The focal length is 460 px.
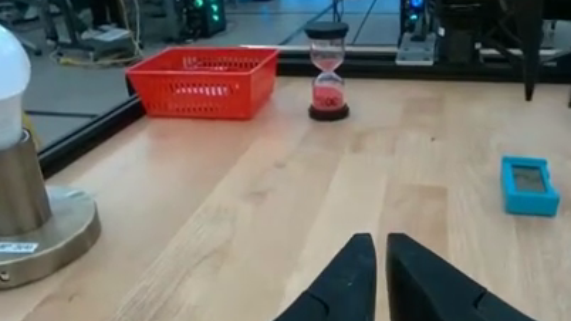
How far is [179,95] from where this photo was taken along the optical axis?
1.732ft

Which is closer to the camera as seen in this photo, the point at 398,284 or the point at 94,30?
the point at 398,284

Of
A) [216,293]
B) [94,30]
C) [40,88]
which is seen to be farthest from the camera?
[94,30]

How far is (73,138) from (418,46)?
0.47m

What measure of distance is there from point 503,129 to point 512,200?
0.505 feet

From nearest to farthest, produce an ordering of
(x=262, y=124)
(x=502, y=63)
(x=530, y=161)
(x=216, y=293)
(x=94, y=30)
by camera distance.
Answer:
1. (x=216, y=293)
2. (x=530, y=161)
3. (x=262, y=124)
4. (x=502, y=63)
5. (x=94, y=30)

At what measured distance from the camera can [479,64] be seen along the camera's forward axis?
58.7 cm

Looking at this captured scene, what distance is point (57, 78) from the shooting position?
3.78m

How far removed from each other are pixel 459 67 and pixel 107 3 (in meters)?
4.02

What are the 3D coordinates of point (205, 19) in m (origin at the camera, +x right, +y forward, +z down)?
(-0.701, 4.209, -1.258)

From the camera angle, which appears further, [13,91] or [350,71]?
[350,71]

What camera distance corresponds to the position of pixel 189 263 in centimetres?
30.7

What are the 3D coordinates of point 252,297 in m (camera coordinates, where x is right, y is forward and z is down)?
(-0.019, 0.272, 0.080)

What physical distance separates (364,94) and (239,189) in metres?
0.25

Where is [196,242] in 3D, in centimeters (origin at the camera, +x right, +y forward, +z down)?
(-6.1, 32.8, 5.7)

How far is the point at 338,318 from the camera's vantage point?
0.211 ft

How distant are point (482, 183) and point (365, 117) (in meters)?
0.17

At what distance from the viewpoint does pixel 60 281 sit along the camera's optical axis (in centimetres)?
30.2

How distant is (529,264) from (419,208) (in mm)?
88

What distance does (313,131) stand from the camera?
1.583 feet

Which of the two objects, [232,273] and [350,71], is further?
[350,71]

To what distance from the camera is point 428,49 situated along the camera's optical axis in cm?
65.5

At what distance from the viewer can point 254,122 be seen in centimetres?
51.6
